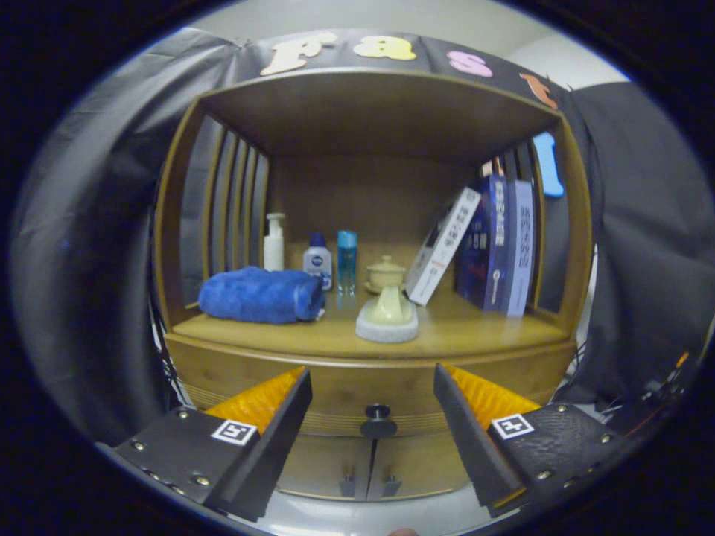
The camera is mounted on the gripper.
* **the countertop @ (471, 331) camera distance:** 28.1 cm
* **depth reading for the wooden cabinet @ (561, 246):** 61.2 cm
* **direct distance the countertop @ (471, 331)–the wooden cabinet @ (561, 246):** 66.3 cm
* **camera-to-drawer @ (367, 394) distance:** 21.9 cm
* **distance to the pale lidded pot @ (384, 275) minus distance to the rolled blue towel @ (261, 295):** 17.9 cm
